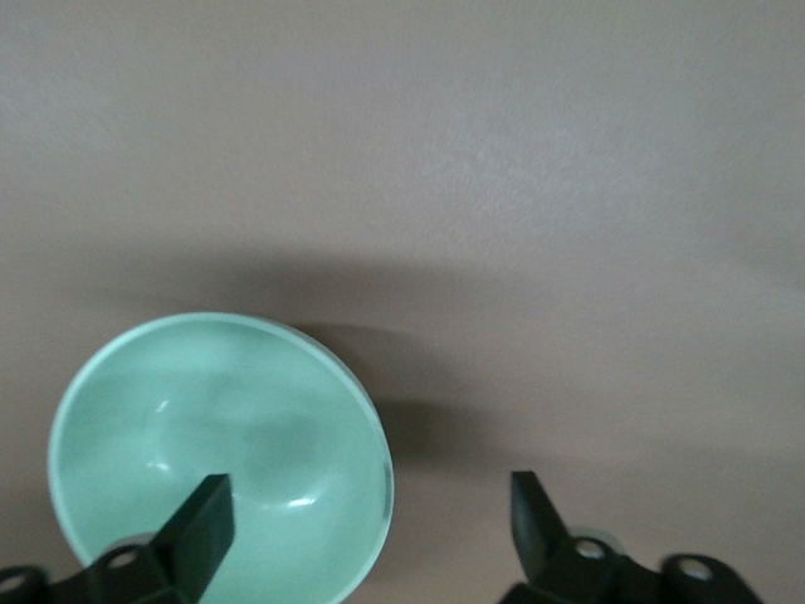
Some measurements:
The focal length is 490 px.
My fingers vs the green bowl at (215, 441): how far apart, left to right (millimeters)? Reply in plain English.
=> Measured sideways from the fingers, the position of the green bowl at (215, 441) is 79 millimeters left.
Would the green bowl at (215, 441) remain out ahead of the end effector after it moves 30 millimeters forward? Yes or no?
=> yes
